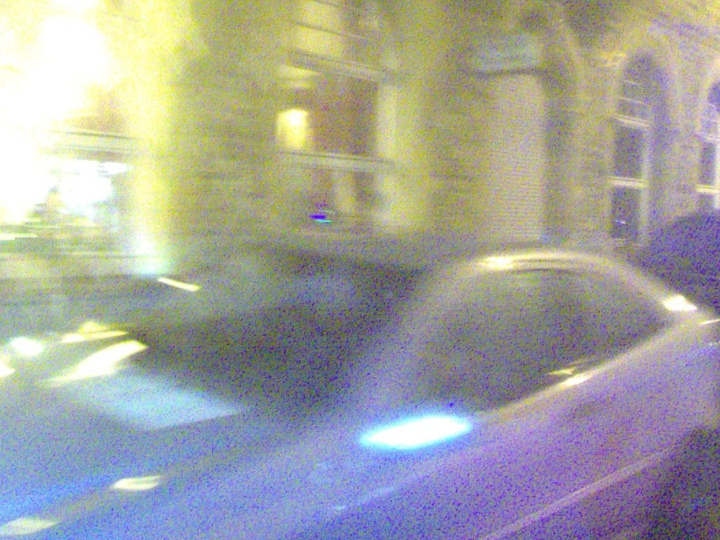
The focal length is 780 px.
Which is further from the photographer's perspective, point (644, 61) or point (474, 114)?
point (644, 61)

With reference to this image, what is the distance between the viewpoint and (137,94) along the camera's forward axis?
243 inches

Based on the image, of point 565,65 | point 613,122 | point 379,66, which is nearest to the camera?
point 379,66

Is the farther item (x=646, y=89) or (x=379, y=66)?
(x=646, y=89)

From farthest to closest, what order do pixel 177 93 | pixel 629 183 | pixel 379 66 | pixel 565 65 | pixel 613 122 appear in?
pixel 629 183 > pixel 613 122 > pixel 565 65 > pixel 379 66 > pixel 177 93

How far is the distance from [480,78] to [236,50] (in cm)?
359

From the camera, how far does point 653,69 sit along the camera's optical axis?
43.2 ft

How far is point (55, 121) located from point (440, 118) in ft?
14.4

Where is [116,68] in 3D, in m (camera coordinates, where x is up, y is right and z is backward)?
(1.64, -2.06, -6.27)

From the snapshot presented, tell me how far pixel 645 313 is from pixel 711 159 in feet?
45.1

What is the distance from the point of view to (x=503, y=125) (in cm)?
1010

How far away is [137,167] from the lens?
6.22m

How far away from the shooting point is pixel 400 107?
854 centimetres

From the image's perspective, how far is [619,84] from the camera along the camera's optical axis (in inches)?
461

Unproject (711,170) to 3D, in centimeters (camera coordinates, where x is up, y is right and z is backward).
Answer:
(189, 672, -1632)

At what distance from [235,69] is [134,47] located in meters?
0.87

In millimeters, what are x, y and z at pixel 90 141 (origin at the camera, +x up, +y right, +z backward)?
(977, -2132, -5859)

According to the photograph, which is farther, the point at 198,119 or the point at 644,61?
the point at 644,61

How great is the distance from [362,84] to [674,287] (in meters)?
5.41

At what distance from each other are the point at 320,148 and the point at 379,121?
1.26 metres

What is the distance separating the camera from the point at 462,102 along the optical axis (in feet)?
29.0

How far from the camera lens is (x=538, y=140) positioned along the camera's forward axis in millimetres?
10819

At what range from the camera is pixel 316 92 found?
30.4ft
